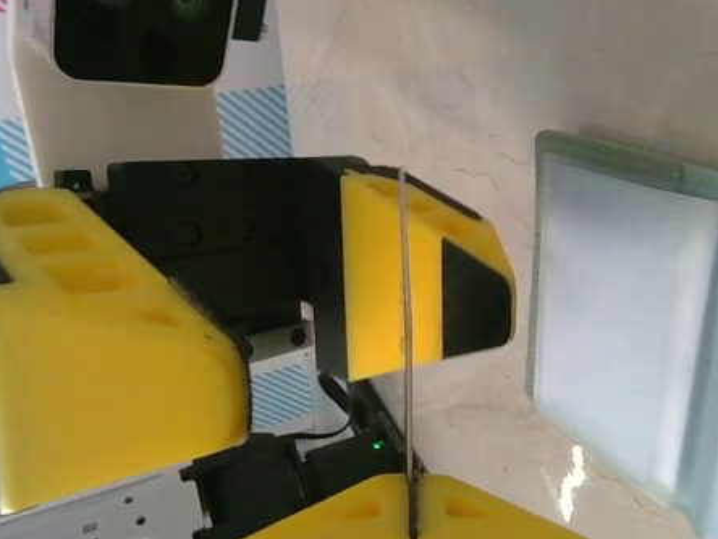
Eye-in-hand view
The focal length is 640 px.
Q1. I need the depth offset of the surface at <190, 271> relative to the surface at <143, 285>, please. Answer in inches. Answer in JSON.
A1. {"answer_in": 2.8}

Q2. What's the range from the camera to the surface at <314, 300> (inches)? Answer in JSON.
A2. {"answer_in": 7.4}

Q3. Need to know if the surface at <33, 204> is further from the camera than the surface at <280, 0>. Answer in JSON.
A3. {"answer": false}

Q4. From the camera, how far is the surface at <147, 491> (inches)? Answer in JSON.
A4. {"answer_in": 16.7}

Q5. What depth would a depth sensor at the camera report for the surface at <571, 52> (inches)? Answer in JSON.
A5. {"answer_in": 7.6}

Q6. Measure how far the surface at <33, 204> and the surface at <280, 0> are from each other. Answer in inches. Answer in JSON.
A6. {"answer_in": 18.4}

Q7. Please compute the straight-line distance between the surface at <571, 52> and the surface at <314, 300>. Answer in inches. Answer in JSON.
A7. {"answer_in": 4.3}

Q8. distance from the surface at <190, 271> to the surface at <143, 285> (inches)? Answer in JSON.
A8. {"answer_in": 2.8}

